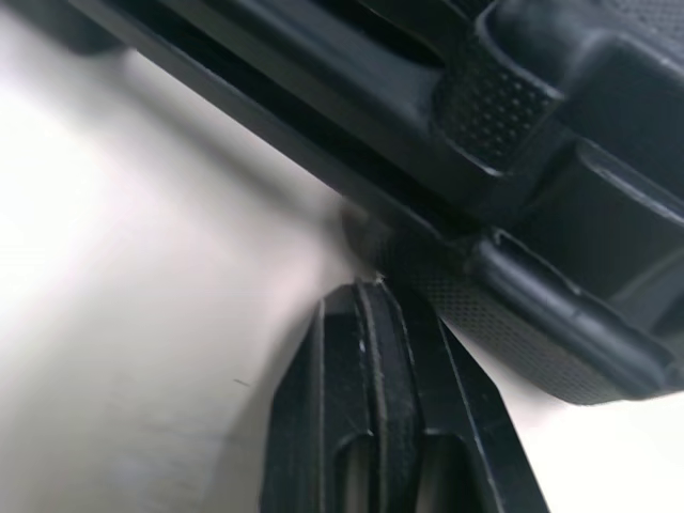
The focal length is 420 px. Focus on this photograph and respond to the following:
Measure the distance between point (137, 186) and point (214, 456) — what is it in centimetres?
6.2

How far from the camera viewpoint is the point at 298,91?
6.5cm

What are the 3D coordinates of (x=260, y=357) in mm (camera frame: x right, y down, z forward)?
(-17, 21, 87)

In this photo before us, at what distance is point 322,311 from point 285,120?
33 millimetres

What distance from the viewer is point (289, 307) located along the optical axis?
9.3 centimetres

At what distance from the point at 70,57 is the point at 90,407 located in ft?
0.29

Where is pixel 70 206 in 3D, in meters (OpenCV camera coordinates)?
(-0.060, -0.011, 0.092)

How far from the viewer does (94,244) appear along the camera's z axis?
0.09 m

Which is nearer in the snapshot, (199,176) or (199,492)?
(199,492)

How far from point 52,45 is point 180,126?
0.136 feet

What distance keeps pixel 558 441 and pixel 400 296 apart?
0.165 ft

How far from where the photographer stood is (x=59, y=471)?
0.07 metres

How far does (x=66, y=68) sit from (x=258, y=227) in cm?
6.6

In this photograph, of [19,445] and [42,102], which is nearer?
[19,445]

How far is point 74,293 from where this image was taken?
0.09 metres

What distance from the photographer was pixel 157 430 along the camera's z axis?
0.258 ft

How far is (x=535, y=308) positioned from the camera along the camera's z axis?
0.197ft

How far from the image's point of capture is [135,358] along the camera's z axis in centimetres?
8.3

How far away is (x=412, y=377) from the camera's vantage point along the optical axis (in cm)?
6.2

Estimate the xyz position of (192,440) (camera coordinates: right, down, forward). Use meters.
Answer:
(-0.028, 0.035, 0.079)

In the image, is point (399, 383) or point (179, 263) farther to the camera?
point (179, 263)
